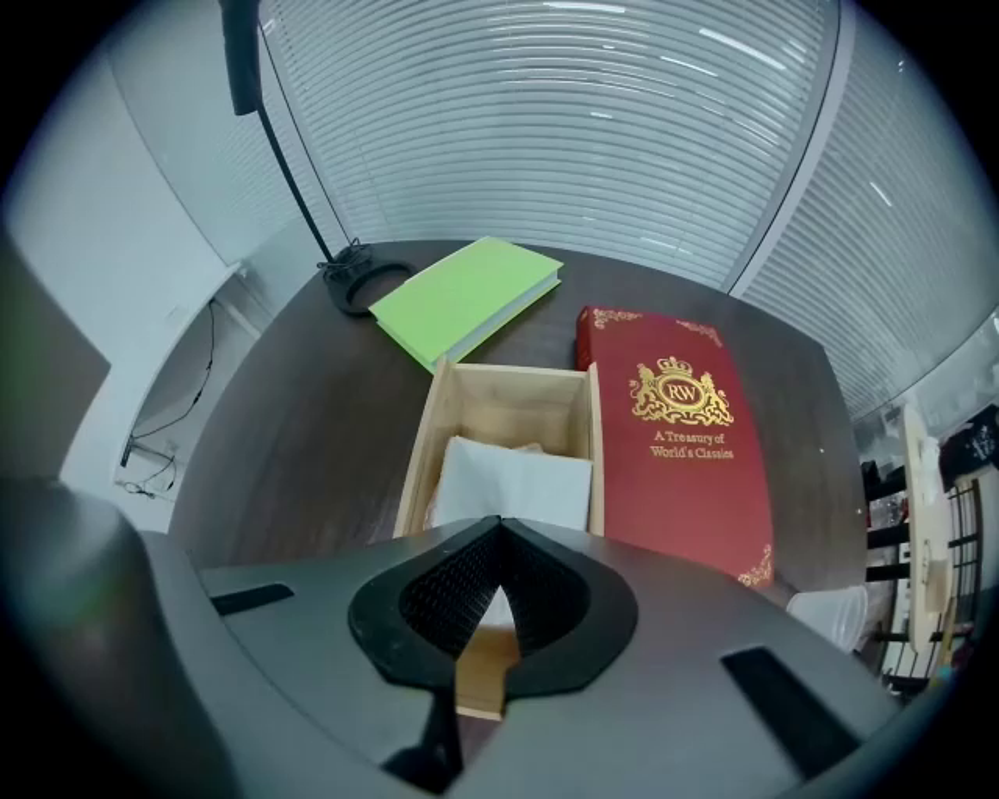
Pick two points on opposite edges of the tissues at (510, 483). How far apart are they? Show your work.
Actual size: about 8.4 cm
Edges: (441, 482), (589, 485)
Size in pixels = sqrt((589 - 441)^2 + (485 - 482)^2) = 148 px
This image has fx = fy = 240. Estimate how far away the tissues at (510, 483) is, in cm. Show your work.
Distance from the camera = focal length * actual size / size in pixels = 240 * 8.4 / 148 = 13.6 cm
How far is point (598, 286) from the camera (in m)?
0.309
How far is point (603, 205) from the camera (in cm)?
35.0
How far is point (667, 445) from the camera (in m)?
0.152
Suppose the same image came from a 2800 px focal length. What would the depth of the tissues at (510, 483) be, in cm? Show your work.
Distance from the camera = focal length * actual size / size in pixels = 2800 * 8.4 / 148 = 158.9 cm
